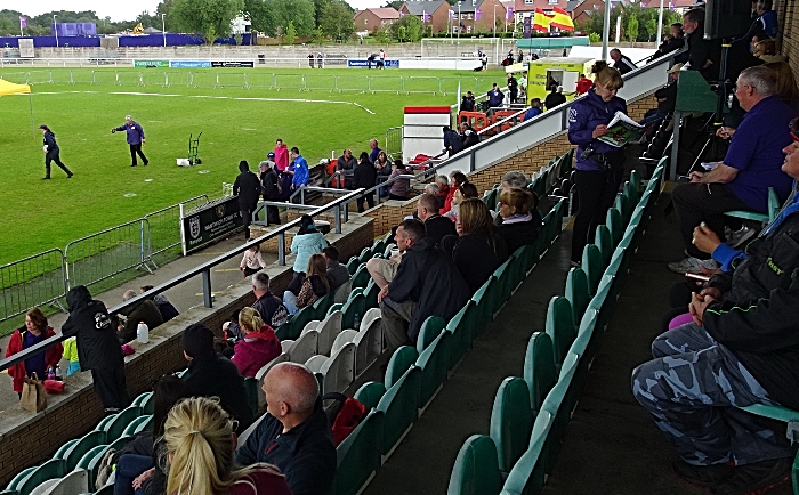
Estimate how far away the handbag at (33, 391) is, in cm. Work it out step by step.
Endpoints: (34, 375), (34, 413)
Real size ≈ 34.2 cm
Size in pixels = 413 - 375 = 38 px
Focal length ≈ 790 px
Depth = focal length · real size / size in pixels = 790 · 34.2 / 38 = 711.0 cm
